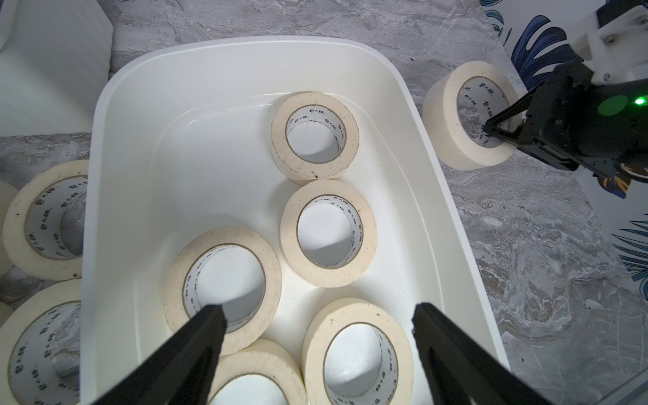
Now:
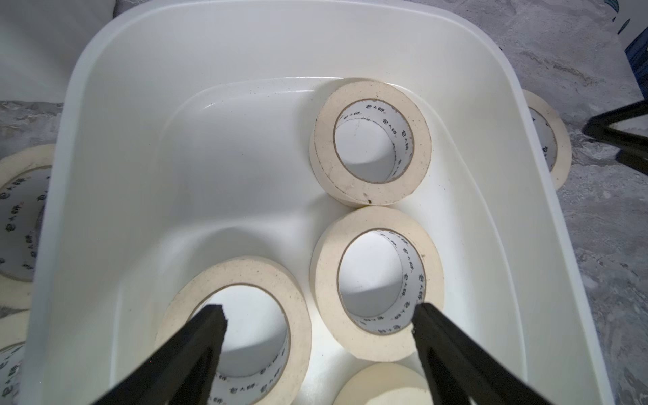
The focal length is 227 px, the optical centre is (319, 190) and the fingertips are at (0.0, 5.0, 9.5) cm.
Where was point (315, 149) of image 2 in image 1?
[273, 144]
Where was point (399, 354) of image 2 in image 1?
[347, 280]
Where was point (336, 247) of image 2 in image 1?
[293, 211]
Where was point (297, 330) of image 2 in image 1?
[270, 272]
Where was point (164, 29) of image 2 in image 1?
[155, 74]
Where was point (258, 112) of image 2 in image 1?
[229, 124]
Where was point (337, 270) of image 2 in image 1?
[296, 227]
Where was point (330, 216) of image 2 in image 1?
[291, 194]
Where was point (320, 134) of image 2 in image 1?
[275, 133]
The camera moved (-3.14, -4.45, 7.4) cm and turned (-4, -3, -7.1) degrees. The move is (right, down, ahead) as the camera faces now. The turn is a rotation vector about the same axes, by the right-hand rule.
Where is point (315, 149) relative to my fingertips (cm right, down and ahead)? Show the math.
Same point in image 1: (273, 144)
Lens distortion: small
Corrected for the turn = (273, 144) rotated by (4, 3, 7.1) degrees = (292, 123)
Disparity in y = 123 - 149 = -26 px
Pixels from centre = 123 - 190 = -67 px
Depth = (focal length * move down - pixels from centre * move ahead) / disparity = (227 * (-4.45) - (-67) * 7.4) / (-26) = (-1010.15 - (-495.8)) / (-26) = -514.35 / (-26) = 19.8 cm
Right of the camera ~ -0.3 cm
Down from the camera ~ -3.3 cm
From the fingertips = (right, down, depth) - fingertips = (-0.3, -3.3, 19.8) - (0.0, 5.0, 9.5) = (-0.3, -8.3, 10.3) cm
Between the fingers? no
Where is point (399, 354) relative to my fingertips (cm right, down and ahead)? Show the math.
Same point in image 1: (347, 280)
Lens distortion: small
Corrected for the turn = (347, 280) rotated by (4, 3, 7.1) degrees = (348, 266)
Disparity in y = 266 - 354 = -88 px
Pixels from centre = 266 - 190 = 76 px
Depth = (focal length * move down - pixels from centre * move ahead) / disparity = (227 * (-4.45) - 76 * 7.4) / (-88) = (-1010.15 - 562.4) / (-88) = -1572.55 / (-88) = 17.9 cm
Right of the camera ~ 6.3 cm
Down from the camera ~ 12.2 cm
From the fingertips = (right, down, depth) - fingertips = (6.3, 12.2, 17.9) - (0.0, 5.0, 9.5) = (6.3, 7.2, 8.4) cm
Between the fingers? no
